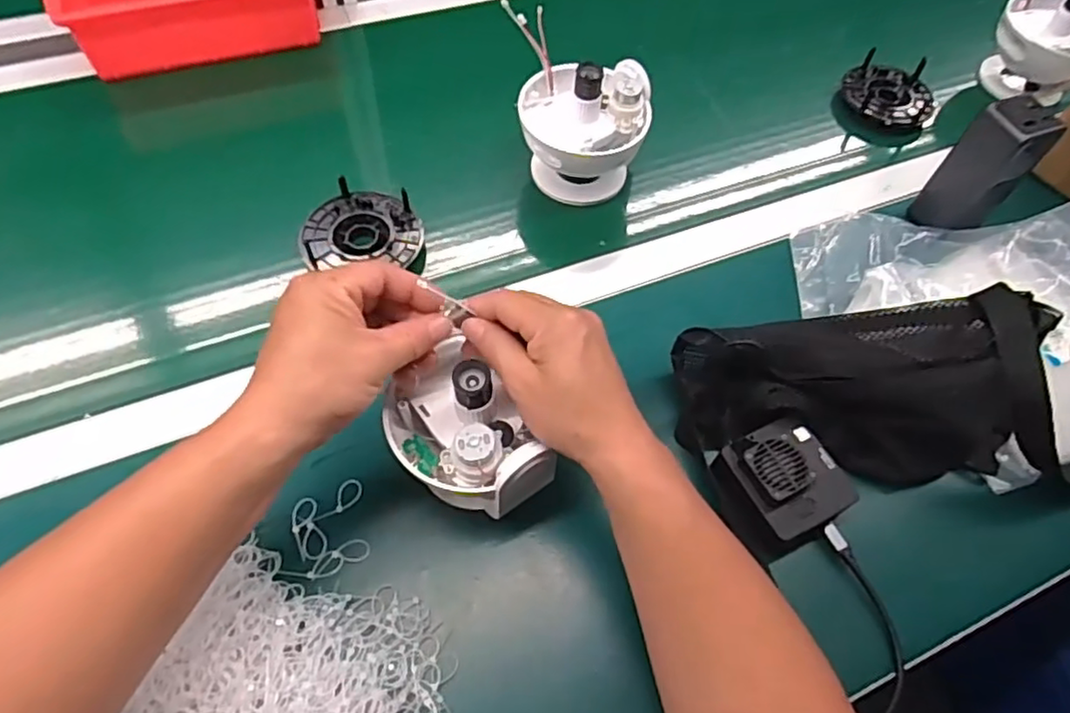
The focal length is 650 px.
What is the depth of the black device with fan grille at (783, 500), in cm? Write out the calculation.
Edge pixels: (746, 434), (814, 539)
True size ≈ 9.1 cm
Apparent size = √((814 - 746)² + (539 - 434)²) = 125 px
Depth = focal length × true size / apparent size = 650 × 9.1 / 125 = 47.3 cm
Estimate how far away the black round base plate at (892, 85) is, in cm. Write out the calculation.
Edge pixels: (837, 97), (934, 97)
True size ≈ 10.6 cm
Apparent size = 934 - 837 = 97 px
Depth = focal length × true size / apparent size = 650 × 10.6 / 97 = 71.0 cm
